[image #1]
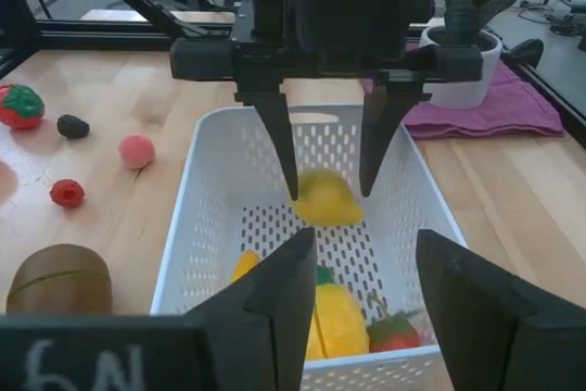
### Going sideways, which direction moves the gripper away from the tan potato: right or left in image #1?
right

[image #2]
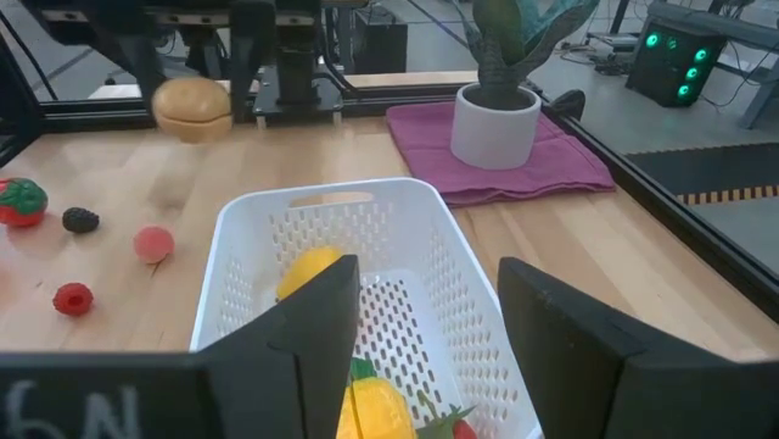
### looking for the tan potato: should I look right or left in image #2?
left

